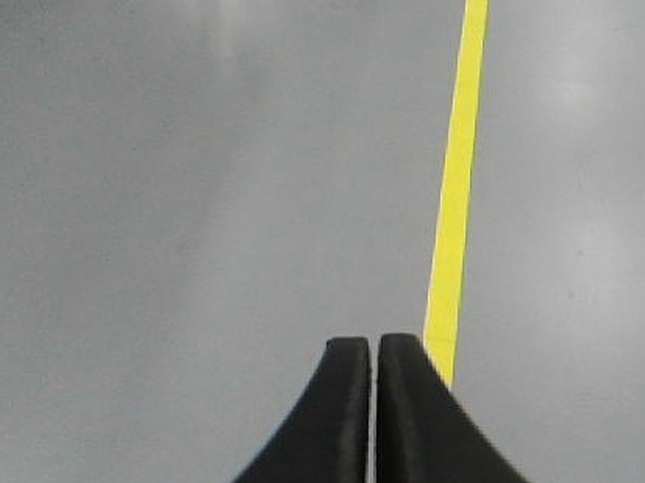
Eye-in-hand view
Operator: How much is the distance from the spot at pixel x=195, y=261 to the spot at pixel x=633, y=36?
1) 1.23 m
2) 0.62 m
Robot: 1) 1.23 m
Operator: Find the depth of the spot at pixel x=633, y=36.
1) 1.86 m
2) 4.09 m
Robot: 1) 1.86 m
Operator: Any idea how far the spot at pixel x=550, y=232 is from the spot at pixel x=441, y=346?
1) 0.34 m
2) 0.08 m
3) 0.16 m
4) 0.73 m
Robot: 1) 0.34 m
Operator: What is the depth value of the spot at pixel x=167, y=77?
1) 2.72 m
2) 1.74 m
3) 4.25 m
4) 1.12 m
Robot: 2) 1.74 m
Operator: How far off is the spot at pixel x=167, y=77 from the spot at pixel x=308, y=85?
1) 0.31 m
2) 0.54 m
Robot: 1) 0.31 m
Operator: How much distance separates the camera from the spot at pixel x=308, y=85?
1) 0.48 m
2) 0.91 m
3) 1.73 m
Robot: 3) 1.73 m
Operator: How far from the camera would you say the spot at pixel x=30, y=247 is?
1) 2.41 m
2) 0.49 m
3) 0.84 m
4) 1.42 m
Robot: 4) 1.42 m
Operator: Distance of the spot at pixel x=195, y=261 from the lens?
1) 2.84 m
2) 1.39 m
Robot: 2) 1.39 m
